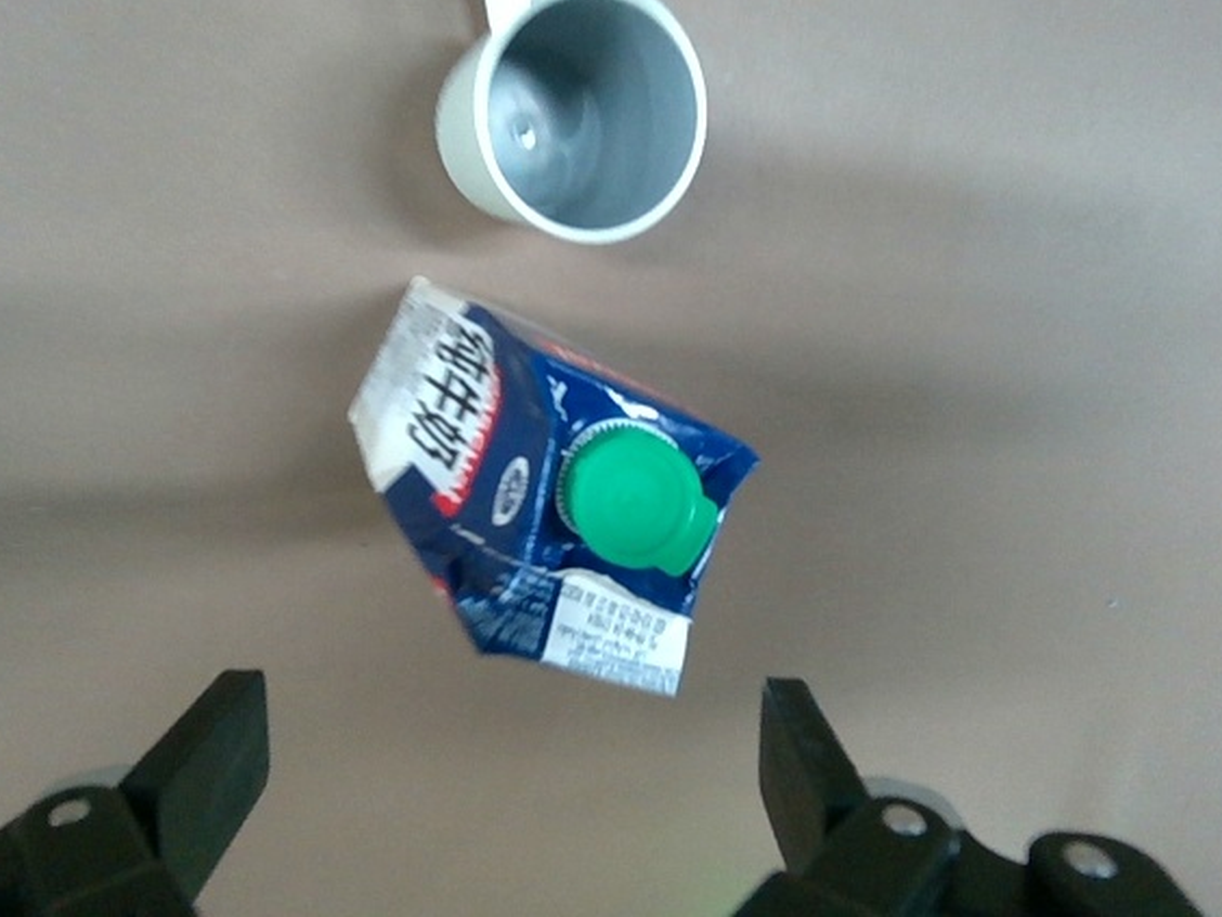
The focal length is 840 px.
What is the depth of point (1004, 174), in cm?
44.1
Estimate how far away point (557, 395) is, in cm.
18.9
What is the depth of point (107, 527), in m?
0.35
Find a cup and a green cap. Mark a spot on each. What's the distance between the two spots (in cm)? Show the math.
Cup: at (573, 109), depth ≈ 36.3 cm
Green cap: at (631, 495), depth ≈ 18.0 cm
Offset in the image plane ≈ 14.8 cm
Depth offset = 36.3 - 18.0 = 18.3 cm
Distance = sqrt(offset in the image plane^2 + depth offset^2) = sqrt(14.8^2 + 18.3^2) = 23.5 cm
